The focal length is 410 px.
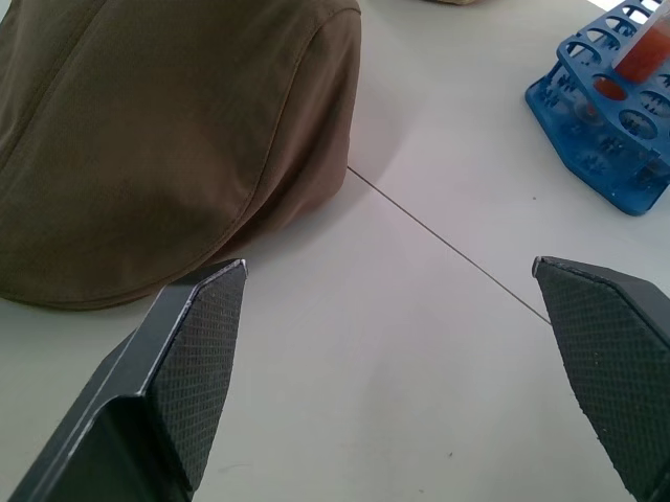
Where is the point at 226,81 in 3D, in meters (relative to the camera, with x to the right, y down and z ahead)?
(-0.049, -0.079, 0.191)

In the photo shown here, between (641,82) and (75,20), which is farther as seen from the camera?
(641,82)

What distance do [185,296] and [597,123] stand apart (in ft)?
1.16

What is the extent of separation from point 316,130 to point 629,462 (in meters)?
0.21

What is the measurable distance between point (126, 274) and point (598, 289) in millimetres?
187

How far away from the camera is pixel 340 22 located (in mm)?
216

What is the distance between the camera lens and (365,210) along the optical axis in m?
0.25

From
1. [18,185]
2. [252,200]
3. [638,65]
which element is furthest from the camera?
[638,65]

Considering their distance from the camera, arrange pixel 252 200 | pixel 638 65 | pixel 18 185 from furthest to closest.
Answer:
pixel 638 65
pixel 252 200
pixel 18 185

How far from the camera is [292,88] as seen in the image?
8.24 inches

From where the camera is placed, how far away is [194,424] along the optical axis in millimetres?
69

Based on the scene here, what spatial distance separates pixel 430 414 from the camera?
0.19m

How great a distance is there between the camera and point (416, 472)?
0.17 meters

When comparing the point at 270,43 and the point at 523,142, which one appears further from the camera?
the point at 523,142

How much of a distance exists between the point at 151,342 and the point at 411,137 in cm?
26.3

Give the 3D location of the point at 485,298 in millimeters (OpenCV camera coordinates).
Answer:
(86, 27, 235)

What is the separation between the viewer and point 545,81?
339mm

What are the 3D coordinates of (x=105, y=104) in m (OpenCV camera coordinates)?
(-0.098, -0.064, 0.177)

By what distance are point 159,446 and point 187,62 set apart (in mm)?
172

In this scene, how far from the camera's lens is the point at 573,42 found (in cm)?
31.7

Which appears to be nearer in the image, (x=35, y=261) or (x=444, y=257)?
(x=35, y=261)

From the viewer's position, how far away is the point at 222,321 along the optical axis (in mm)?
85

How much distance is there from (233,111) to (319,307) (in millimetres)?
105
